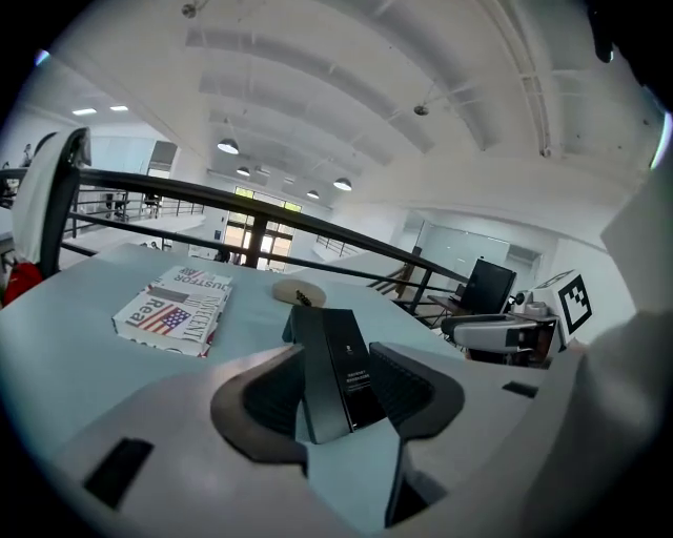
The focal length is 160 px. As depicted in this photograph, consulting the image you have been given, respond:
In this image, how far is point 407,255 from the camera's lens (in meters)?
1.117

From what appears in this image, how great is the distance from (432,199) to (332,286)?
3570mm

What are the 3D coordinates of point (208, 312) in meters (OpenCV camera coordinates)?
(-0.236, 0.082, 0.239)

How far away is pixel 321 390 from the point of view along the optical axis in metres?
0.168

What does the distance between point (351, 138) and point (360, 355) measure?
16.153ft

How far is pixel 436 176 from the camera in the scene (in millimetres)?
2988

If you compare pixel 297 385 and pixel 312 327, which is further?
pixel 312 327

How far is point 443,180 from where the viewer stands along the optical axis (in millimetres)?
2863

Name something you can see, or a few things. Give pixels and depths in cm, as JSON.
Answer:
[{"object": "telephone", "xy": [342, 377], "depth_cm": 19.3}]

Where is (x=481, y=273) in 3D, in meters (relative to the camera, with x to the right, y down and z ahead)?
(1.326, 0.051, 1.181)

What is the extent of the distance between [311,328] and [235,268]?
0.470 meters

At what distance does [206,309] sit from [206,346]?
0.231 feet

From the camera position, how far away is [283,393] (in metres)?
0.066

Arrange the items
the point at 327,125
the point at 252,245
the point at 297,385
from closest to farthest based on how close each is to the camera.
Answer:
the point at 297,385 → the point at 252,245 → the point at 327,125

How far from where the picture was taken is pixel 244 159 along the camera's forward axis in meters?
4.603

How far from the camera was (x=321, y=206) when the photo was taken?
21.429 feet

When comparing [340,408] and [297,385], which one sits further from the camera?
[340,408]

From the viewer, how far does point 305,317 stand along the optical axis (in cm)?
23.8
